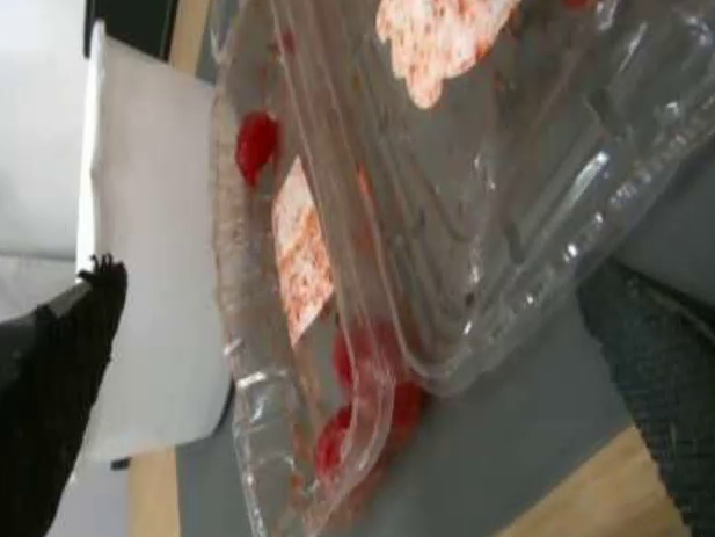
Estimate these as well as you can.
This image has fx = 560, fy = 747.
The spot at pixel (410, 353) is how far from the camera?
15.5cm

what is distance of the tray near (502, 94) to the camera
13.7cm

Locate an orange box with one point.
can't see any orange box

